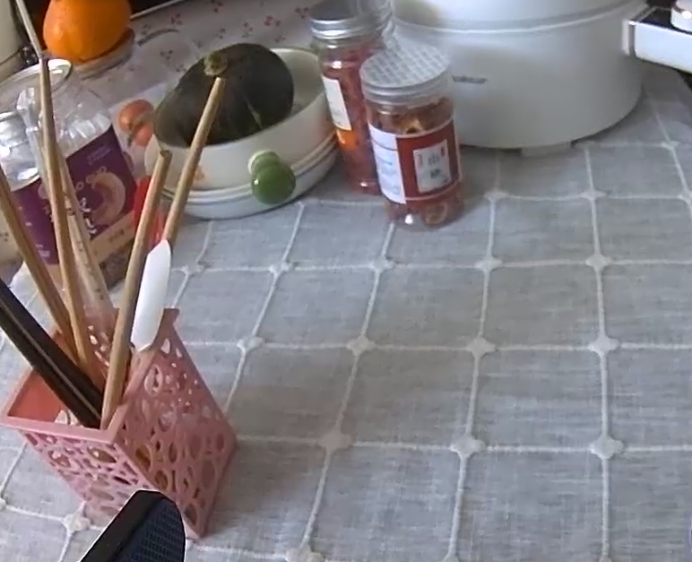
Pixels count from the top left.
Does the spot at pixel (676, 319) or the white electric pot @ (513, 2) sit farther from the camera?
The white electric pot @ (513, 2).
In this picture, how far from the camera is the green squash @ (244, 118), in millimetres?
493 mm.
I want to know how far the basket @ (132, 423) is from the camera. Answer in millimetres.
283 mm.
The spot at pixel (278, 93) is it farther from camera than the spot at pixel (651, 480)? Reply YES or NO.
YES.
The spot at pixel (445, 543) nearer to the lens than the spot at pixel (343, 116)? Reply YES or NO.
YES.
